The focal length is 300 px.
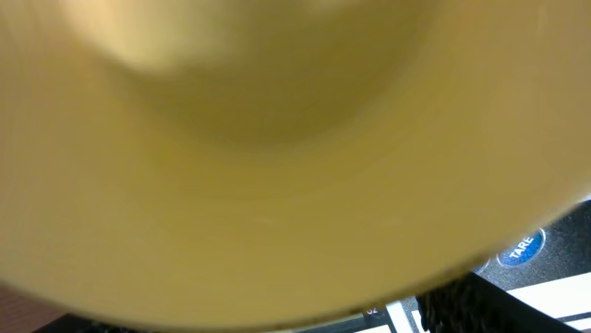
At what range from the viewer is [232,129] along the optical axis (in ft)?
0.244

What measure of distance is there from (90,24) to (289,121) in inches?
2.17

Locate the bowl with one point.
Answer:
(276, 158)

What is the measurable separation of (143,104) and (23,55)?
0.077 feet

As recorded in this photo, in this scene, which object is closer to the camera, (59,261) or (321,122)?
(59,261)

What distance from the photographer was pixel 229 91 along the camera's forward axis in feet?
0.256

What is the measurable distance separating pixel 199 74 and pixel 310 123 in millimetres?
33

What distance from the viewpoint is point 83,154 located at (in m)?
0.059

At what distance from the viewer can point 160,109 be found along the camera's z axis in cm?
7.4

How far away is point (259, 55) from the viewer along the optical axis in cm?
7.7

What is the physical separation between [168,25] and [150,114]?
2.5cm

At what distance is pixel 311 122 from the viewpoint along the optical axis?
0.230ft

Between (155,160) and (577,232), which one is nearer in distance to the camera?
(155,160)

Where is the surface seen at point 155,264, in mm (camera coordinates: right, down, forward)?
(-22, 15, 46)

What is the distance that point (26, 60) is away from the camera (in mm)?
61

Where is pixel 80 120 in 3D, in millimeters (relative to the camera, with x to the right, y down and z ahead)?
(-47, -10, 64)

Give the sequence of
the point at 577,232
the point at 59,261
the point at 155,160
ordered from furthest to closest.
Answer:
the point at 577,232 → the point at 155,160 → the point at 59,261

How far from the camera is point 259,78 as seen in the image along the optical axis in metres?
0.078
